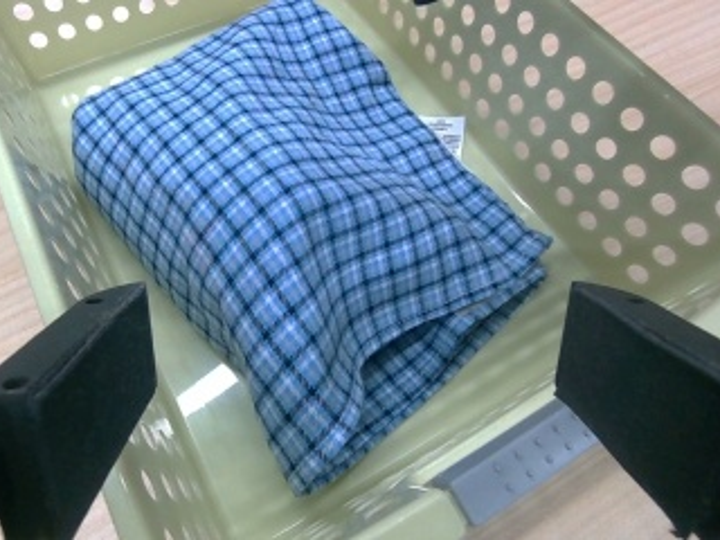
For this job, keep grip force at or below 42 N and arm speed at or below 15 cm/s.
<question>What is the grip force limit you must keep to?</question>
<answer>42 N</answer>
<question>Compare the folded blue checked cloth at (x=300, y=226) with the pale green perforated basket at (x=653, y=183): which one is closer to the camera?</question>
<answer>folded blue checked cloth</answer>
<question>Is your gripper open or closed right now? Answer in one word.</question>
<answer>Open</answer>
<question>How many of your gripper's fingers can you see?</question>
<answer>I can see two gripper fingers.</answer>
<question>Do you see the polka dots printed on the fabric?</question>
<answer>No, the fabric has a checked pattern.</answer>
